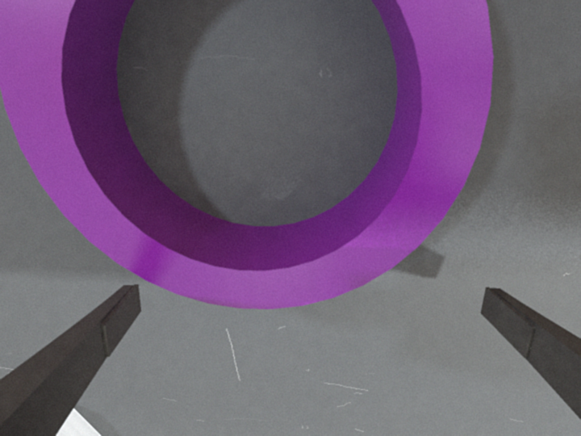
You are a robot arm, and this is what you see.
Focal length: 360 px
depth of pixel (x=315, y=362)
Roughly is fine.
145 mm
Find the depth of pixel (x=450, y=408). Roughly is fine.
154 mm
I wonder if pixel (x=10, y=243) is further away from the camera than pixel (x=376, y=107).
yep
